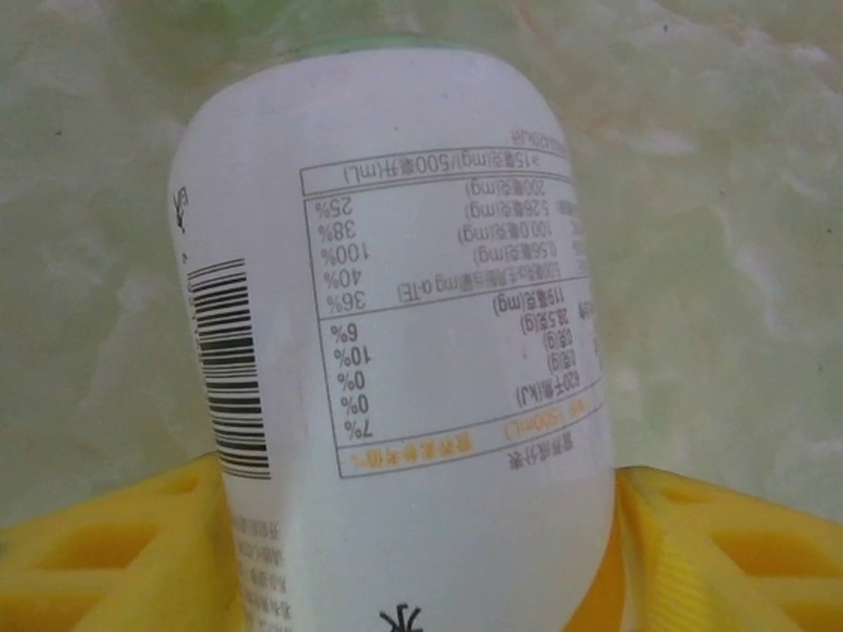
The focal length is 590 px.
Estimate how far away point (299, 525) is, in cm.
6.8
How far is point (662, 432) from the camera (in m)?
0.156
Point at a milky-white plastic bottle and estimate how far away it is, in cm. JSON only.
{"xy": [372, 199], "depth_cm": 6.9}
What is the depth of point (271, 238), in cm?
7.0
